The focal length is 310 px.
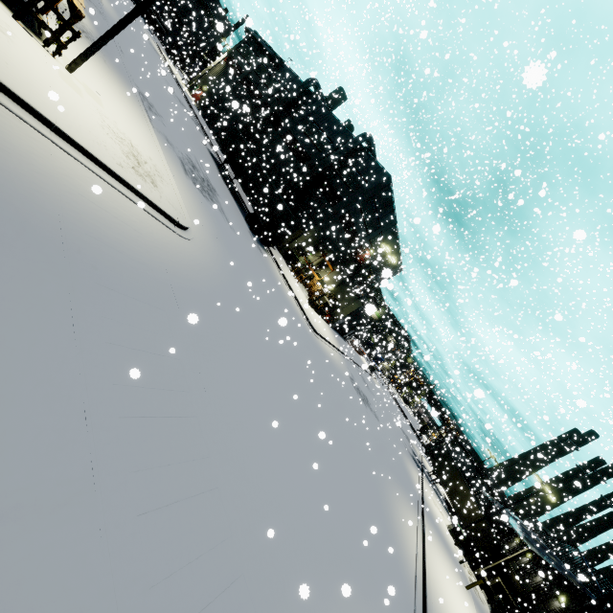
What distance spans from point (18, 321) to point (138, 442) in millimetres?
2428

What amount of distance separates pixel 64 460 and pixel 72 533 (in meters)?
0.81

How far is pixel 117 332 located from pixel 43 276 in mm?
1447

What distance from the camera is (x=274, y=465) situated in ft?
26.7

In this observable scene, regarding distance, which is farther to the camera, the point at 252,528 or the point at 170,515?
the point at 252,528

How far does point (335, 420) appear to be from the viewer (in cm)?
1625

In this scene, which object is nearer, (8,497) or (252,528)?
(8,497)

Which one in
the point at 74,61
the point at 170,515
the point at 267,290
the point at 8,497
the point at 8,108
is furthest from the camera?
the point at 267,290

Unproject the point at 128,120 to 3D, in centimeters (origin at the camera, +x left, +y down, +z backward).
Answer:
(760, -797, -1311)

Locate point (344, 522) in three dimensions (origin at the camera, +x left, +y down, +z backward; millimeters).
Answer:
(-1231, 7030, -9977)

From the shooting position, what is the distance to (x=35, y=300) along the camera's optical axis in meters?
4.64

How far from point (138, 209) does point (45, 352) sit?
6.66m

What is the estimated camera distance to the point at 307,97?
1661 inches

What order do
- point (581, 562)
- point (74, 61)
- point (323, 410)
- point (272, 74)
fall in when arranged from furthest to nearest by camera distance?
1. point (272, 74)
2. point (581, 562)
3. point (323, 410)
4. point (74, 61)

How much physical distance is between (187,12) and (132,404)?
90.0m

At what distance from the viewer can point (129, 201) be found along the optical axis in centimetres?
940

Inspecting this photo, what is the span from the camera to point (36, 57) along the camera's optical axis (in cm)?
872

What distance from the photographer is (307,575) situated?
22.1 feet

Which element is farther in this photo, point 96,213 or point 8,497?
point 96,213

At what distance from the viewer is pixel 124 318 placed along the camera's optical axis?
617cm

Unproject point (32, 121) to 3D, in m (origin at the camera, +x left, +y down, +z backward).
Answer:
(6.36, -4.29, -7.10)

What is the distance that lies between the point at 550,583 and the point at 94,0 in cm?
6586

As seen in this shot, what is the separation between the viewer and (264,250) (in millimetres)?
28406
